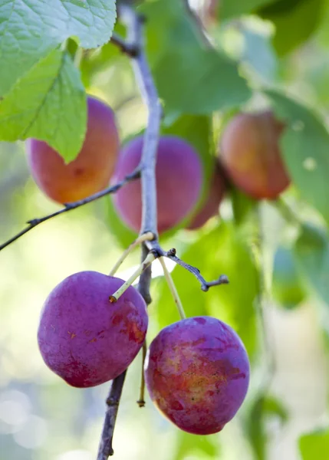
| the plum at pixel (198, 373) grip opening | 3.8 centimetres |
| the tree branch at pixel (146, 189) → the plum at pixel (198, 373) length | 8.1 centimetres |
